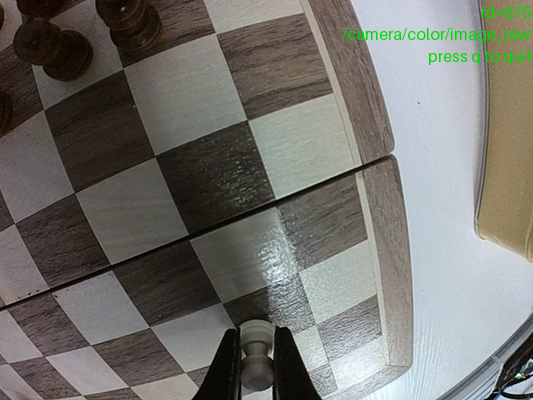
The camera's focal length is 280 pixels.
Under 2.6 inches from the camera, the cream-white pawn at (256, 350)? No.
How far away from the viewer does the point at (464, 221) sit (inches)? Close to 6.0 inches.
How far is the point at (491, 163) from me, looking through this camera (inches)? Close to 5.4 inches.
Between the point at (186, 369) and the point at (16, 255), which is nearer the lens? The point at (16, 255), I think.
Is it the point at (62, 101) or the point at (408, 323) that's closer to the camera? I'd say the point at (62, 101).
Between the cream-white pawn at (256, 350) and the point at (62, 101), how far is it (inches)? Looks like 4.2 inches.
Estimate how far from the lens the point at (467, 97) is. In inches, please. That's 5.2 inches.
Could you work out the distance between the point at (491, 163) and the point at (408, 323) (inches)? They're about 4.4 inches apart.
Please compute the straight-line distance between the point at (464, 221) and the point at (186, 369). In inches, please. Around 7.2 inches, point to point.
